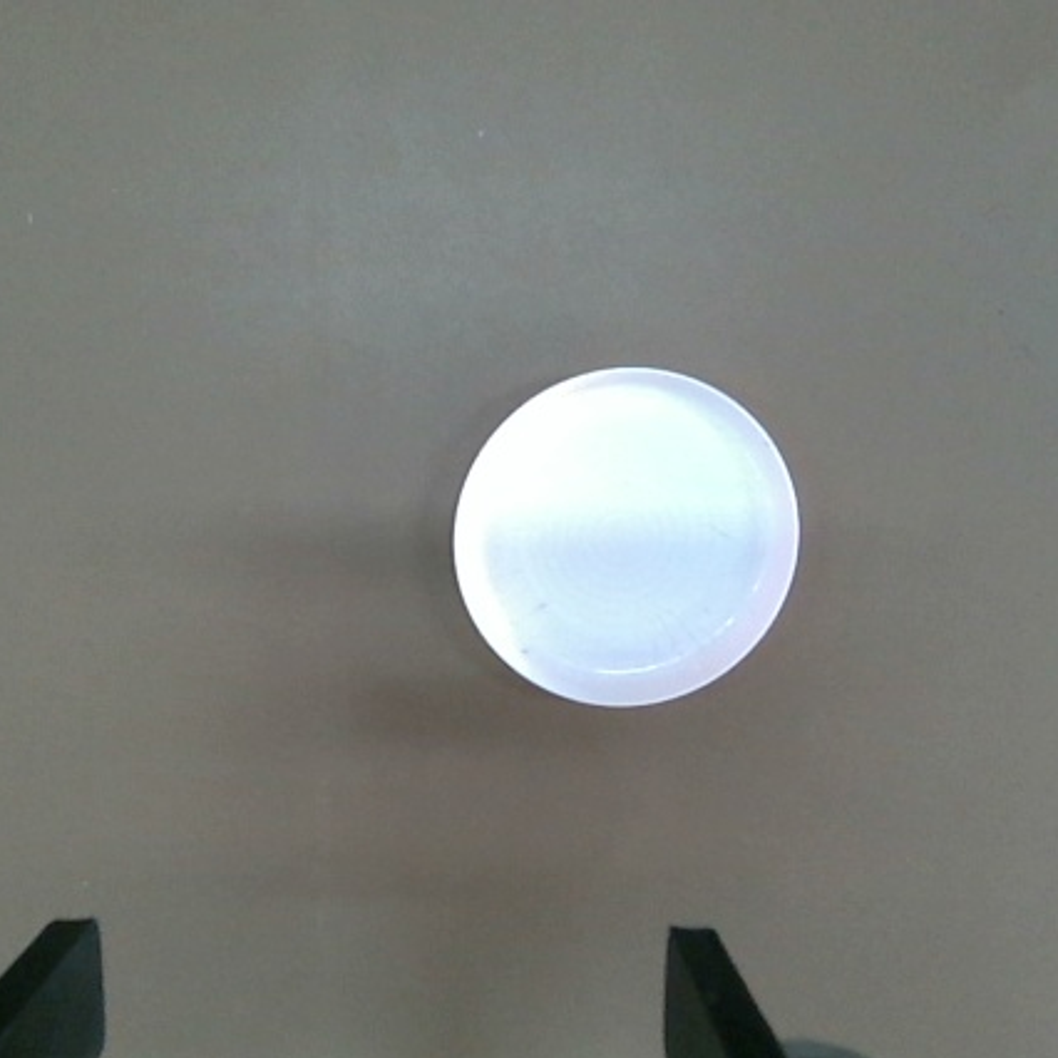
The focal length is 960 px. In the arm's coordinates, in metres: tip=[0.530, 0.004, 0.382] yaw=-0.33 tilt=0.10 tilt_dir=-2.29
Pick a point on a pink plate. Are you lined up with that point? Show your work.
Pink plate: at (627, 537)
Where the gripper would land: (454, 571)
Offset right in the picture ≈ 0.094 m
Offset up in the picture ≈ 0.015 m
Picture right, in the arm's axes = (cos(yaw), sin(yaw)) = (cos(-0.33), sin(-0.33)) = (0.946, -0.324)
Picture up, in the arm's axes = (-sin(yaw), cos(yaw)) = (0.324, 0.946)
Move = offset right · picture right + offset up · picture up = 0.094 · (0.946, -0.324) + 0.015 · (0.324, 0.946) = (0.094, -0.016) m
Target = tip + move = (0.530, 0.004) + (0.094, -0.016) = (0.624, -0.012) m
Length of the move = √(0.094² + (-0.016)²) = 0.095 m
Lined up (within 0.02 m)? 0.095 ≥ 0.02, so no
